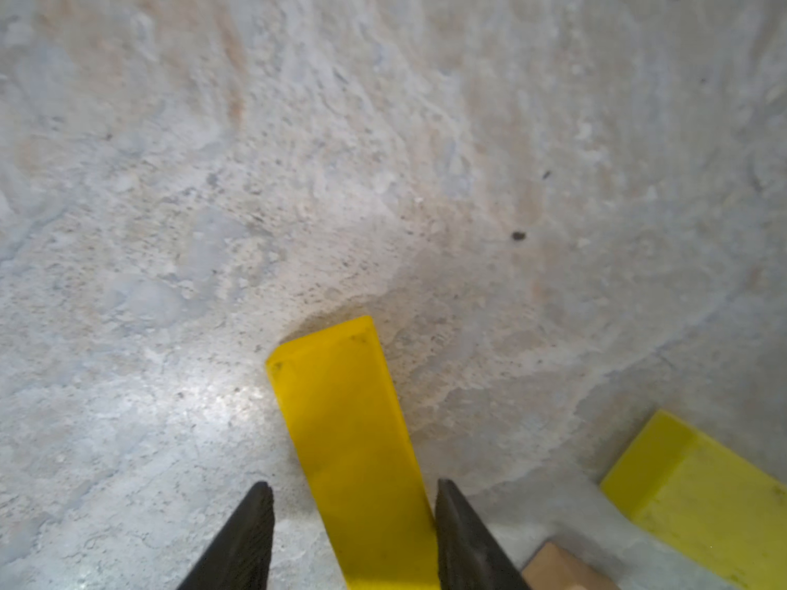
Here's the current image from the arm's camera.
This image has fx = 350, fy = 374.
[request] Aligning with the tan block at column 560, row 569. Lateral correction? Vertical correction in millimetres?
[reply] 63 mm right and 27 mm down.
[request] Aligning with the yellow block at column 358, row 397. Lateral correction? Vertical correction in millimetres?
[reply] 2 mm right and 25 mm up.
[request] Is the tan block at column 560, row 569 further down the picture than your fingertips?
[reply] Yes.
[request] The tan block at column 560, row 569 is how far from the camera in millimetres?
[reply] 105 mm.
